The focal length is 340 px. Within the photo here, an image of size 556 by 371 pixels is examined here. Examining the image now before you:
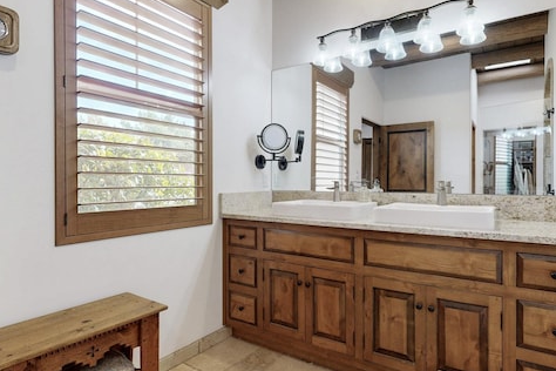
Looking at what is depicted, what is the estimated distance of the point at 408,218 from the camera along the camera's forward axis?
1.80 m

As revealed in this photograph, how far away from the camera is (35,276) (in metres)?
1.61

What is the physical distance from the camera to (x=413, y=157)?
2.33 metres

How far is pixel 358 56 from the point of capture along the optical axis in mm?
2514

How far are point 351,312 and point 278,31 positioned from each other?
7.72ft

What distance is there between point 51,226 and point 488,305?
6.75 ft

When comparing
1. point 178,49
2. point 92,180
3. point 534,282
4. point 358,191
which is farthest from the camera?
point 358,191

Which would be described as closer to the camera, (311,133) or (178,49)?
(178,49)

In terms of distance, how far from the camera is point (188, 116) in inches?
87.6

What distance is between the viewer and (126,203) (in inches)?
76.1

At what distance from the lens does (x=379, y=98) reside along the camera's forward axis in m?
2.47

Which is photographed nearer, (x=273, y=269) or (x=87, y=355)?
(x=87, y=355)

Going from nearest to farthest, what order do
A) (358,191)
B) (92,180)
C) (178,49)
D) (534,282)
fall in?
(534,282)
(92,180)
(178,49)
(358,191)

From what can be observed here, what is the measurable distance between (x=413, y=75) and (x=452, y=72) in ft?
0.83

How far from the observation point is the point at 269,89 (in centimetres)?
295

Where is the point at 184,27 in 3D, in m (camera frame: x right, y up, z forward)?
(-0.59, 1.01, 2.20)

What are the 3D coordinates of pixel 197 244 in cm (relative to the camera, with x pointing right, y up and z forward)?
(-54, -40, 235)

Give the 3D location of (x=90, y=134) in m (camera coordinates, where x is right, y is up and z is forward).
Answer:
(-0.93, 0.26, 1.77)

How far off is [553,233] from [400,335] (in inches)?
34.7

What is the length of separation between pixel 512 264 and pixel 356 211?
83cm

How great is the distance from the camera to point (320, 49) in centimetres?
268

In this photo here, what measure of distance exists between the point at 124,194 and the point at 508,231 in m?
1.94

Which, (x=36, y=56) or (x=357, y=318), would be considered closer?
(x=36, y=56)
